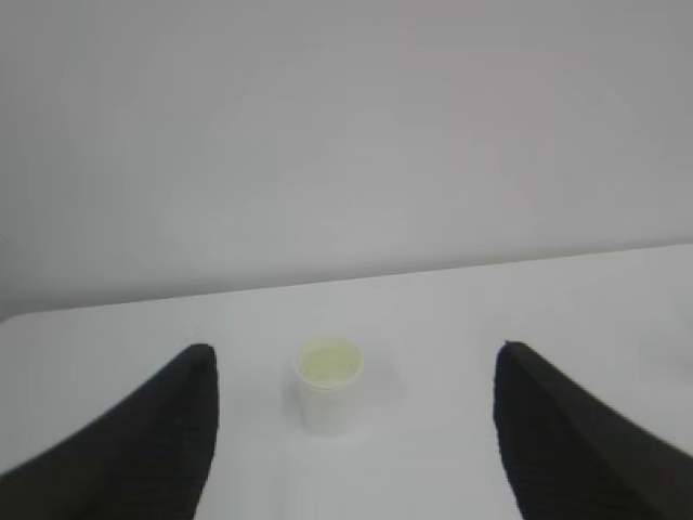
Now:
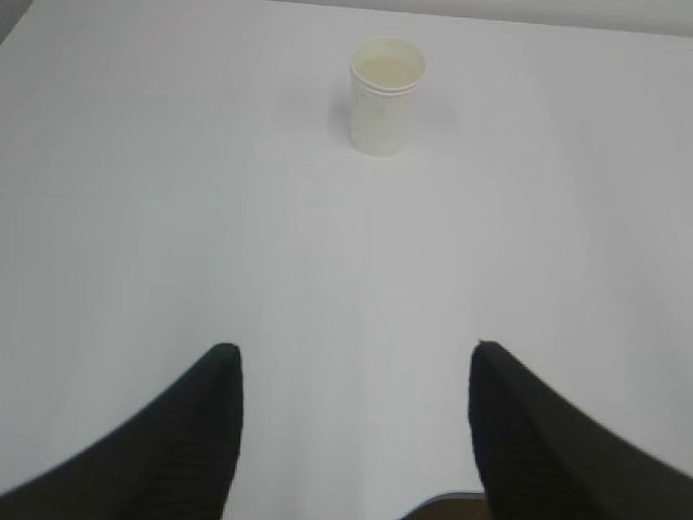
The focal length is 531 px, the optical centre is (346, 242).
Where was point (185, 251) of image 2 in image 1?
out of view
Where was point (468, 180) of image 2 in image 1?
[424, 446]
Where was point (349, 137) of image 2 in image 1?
[304, 421]
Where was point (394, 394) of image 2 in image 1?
out of view
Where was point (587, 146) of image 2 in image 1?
hidden
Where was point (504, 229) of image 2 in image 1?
[470, 497]
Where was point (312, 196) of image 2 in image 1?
[277, 502]
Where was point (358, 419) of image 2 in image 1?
out of view
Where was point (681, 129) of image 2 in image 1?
[599, 348]
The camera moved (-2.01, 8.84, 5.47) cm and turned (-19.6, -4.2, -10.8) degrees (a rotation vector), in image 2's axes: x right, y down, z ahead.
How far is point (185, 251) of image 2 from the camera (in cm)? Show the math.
In image 1: out of view, so can't triangulate
Depth by eye: about 43.3 cm
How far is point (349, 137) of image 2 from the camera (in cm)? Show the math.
In image 1: (304, 421)
Lens distortion: small
Corrected for the turn = (304, 421) rotated by (19.6, 4.2, 10.8) degrees = (330, 227)
Shift in y = 227 - 137 = 90 px
Pixels from centre = 227 - 242 = -15 px
Depth = (focal length * move down - pixels from centre * move ahead) / shift = (531 * 8.84 - (-15) * 5.47) / 90 = (4694.04 - (-82.05)) / 90 = 4776.09 / 90 = 53.1 cm
